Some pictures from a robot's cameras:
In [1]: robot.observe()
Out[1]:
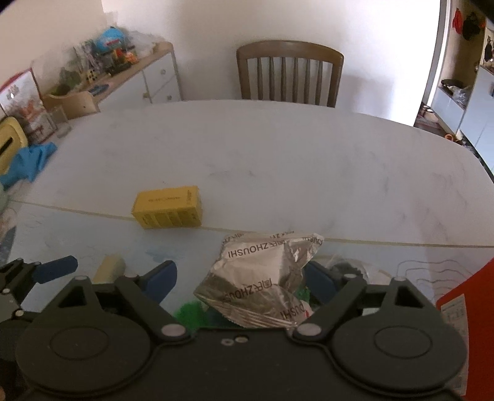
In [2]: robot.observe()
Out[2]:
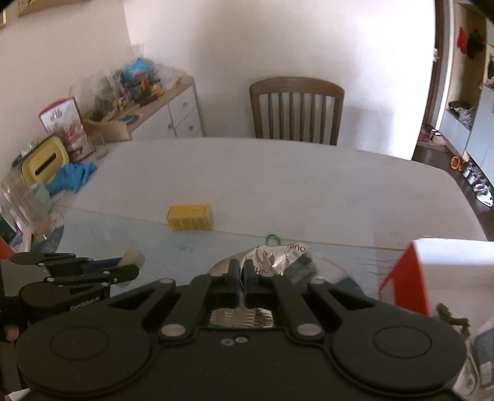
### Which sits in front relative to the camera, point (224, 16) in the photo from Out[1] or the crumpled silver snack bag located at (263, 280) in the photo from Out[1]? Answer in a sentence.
The crumpled silver snack bag located at (263, 280) in the photo from Out[1] is closer to the camera.

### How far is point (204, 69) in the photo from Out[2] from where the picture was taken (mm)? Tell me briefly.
About 1034 mm from the camera.

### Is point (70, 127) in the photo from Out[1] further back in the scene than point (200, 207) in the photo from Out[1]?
Yes

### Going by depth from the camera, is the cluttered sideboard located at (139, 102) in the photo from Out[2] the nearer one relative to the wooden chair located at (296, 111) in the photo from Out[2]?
Yes

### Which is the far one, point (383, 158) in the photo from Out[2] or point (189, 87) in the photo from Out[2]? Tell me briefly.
Point (189, 87) in the photo from Out[2] sits farther back.

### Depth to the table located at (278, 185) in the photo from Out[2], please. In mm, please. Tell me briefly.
Its depth is about 436 mm.

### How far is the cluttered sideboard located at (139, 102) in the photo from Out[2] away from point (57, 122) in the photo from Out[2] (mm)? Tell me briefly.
Estimated: 437 mm.

